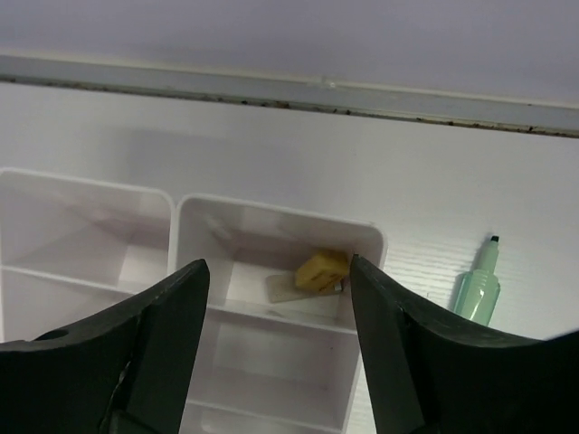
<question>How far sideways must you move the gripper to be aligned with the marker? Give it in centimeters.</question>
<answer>right by 14.6cm</answer>
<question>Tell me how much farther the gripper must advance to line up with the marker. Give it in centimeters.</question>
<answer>4.7cm</answer>
